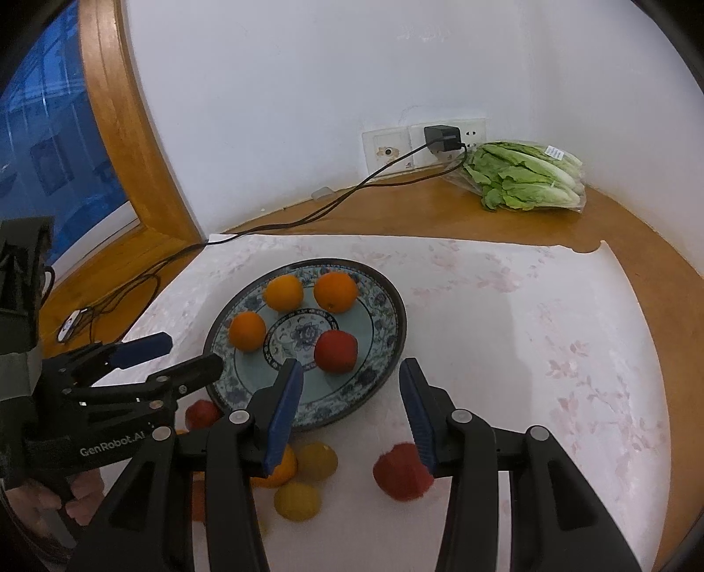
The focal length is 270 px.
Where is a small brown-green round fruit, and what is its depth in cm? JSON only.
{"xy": [316, 459], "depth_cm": 13.4}
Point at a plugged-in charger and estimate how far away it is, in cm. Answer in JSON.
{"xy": [441, 137], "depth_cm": 36.8}
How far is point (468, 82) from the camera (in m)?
0.369
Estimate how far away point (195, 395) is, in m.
0.200
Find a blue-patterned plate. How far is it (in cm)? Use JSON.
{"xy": [375, 320], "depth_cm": 21.7}
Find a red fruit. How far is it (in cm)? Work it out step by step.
Pixel: (335, 348)
Edge pixels: (314, 348), (356, 355)
Size in pixels = sqrt((356 - 314)^2 + (355 - 348)^2) = 43 px
Actual size: about 2.9 cm
Distance from the camera = focal length * actual size / size in pixels = 270 * 2.9 / 43 = 18.2 cm
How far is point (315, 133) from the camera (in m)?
0.393
